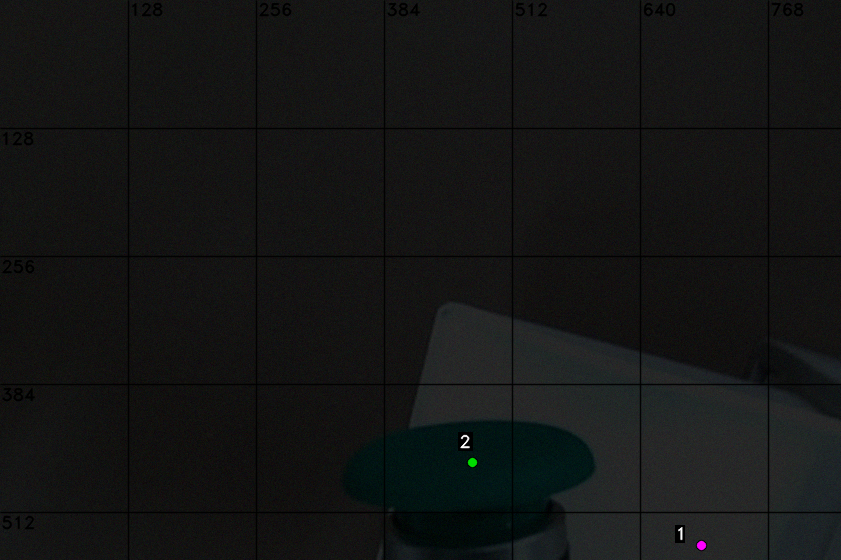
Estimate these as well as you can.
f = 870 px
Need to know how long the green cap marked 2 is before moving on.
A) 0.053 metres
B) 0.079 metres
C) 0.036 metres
C)
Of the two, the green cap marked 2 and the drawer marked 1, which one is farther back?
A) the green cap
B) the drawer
B)
